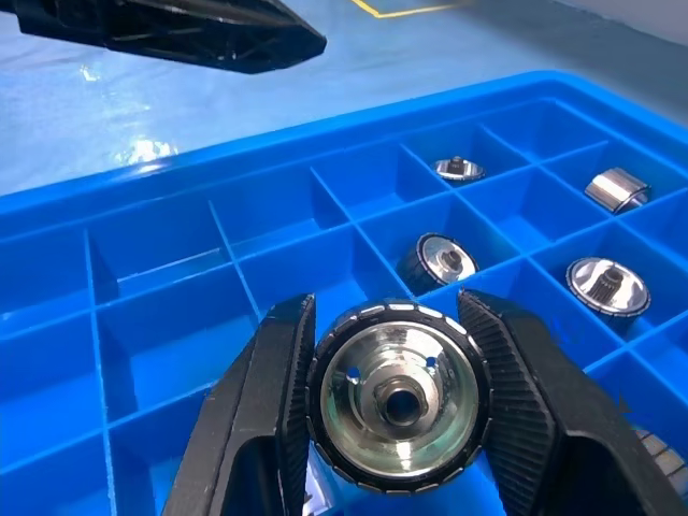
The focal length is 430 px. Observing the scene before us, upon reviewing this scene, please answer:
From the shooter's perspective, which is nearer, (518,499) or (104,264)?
(518,499)

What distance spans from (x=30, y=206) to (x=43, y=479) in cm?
10.1

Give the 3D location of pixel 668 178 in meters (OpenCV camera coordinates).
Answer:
(0.171, -0.042, 0.219)

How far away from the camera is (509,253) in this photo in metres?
0.190

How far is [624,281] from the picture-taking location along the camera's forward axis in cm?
18.7

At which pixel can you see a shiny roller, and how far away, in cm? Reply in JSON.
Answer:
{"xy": [399, 399], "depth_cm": 7.8}

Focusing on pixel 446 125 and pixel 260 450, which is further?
pixel 446 125

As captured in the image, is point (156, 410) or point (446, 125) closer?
point (156, 410)

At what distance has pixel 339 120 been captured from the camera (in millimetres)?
218

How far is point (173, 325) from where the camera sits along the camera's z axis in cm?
17.6

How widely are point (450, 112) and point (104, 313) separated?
205mm

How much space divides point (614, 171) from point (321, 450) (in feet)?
0.740

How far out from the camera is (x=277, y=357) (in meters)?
0.072

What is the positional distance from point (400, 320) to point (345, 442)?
0.025m

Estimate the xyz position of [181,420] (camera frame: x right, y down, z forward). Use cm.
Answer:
(-5.1, 5.2, 13.7)

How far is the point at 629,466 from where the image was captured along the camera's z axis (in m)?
0.055

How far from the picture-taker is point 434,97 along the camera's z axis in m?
0.242

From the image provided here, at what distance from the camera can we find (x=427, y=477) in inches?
2.99
